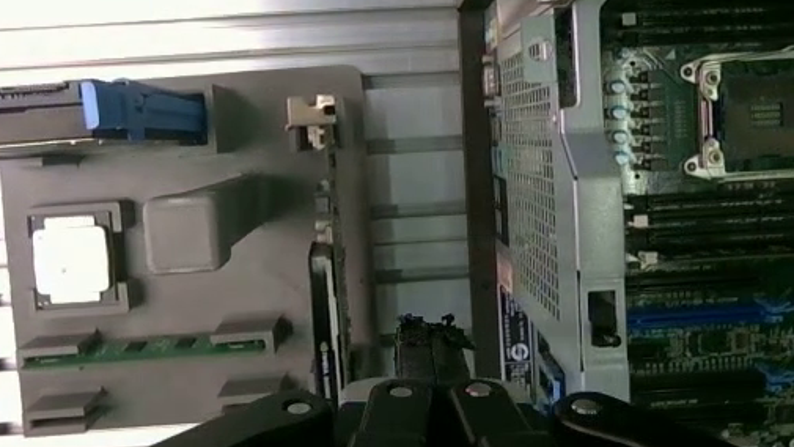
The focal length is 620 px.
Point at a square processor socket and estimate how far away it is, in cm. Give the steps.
Location: (766, 103)
Edges: (758, 54), (765, 178)
Size in the image = √((765 - 758)² + (178 - 54)²) = 124 px
Actual size ≈ 7.4 cm
Distance = focal length · actual size / size in the image = 620 · 7.4 / 124 = 37.0 cm
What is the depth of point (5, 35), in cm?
37.2
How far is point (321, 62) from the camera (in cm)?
37.6
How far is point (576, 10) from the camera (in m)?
0.225
